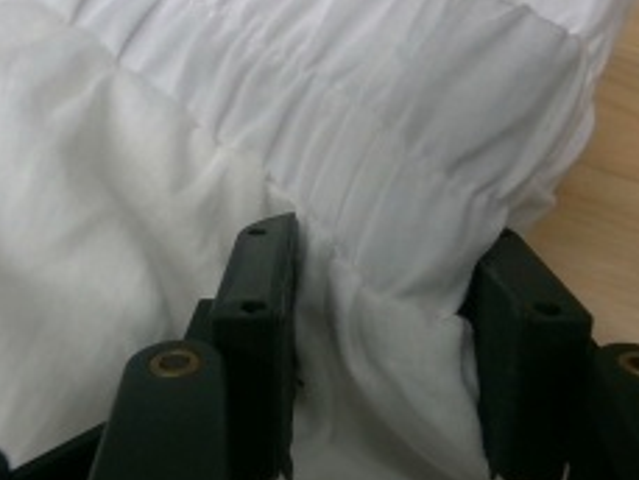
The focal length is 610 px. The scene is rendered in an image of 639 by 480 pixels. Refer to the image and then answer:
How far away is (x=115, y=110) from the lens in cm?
13.0

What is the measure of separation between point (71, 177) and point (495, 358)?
0.288ft

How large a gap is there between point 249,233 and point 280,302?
0.82 inches

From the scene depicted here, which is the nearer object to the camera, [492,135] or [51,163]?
[492,135]

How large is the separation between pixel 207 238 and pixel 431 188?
0.139 ft

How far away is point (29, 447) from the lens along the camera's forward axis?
9.3cm

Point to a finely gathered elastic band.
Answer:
(378, 62)

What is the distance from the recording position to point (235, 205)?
10.9 centimetres

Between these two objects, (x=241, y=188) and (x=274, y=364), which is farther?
(x=241, y=188)

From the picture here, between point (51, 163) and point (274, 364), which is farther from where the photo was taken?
point (51, 163)

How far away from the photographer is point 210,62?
4.77 inches

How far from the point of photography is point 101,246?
0.357ft

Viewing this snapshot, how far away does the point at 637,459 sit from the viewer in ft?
0.185

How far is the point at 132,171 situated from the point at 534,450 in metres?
0.089

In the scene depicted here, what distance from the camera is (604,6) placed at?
9.1cm

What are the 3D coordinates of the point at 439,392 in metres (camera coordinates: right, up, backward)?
(0.017, -0.021, -0.084)

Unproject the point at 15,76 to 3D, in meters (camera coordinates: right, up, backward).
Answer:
(-0.071, 0.038, -0.139)

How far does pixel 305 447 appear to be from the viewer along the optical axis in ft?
0.299
